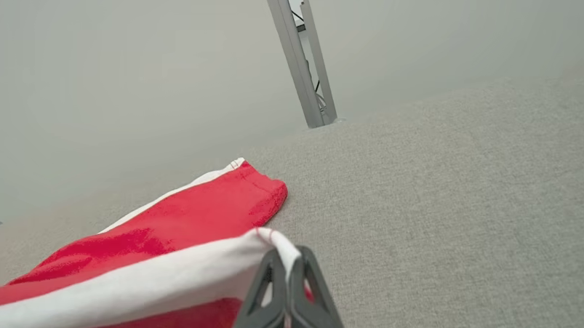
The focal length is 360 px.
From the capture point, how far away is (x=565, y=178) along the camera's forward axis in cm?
27.2

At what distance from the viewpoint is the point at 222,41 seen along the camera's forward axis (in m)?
0.735

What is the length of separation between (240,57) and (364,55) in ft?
0.787

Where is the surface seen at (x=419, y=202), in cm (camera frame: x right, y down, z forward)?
(10.3, 3.1, 29.2)

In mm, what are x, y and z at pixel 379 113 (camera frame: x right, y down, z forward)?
(114, -64, 492)

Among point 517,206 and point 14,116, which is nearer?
point 517,206

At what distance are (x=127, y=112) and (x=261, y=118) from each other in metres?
0.297

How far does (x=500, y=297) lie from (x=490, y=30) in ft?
2.063

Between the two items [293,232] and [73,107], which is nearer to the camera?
[293,232]

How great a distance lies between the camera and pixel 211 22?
721 mm

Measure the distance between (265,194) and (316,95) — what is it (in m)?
0.471

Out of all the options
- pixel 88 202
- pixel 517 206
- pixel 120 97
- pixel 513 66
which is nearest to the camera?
pixel 517 206

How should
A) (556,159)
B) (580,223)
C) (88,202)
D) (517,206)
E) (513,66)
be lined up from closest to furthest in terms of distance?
1. (580,223)
2. (517,206)
3. (556,159)
4. (88,202)
5. (513,66)

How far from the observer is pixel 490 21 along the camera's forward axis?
686 mm

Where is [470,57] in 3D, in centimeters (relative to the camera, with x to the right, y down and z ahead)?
(33.3, -19.7, 71.9)

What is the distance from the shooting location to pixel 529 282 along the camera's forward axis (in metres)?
0.204

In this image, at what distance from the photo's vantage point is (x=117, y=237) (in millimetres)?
343

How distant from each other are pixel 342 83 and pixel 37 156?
752 millimetres

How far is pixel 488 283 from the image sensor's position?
8.31 inches

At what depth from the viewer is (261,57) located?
2.442 feet

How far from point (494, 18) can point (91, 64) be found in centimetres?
77.5

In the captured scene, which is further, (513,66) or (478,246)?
(513,66)

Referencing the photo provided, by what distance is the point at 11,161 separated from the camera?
89.1 centimetres
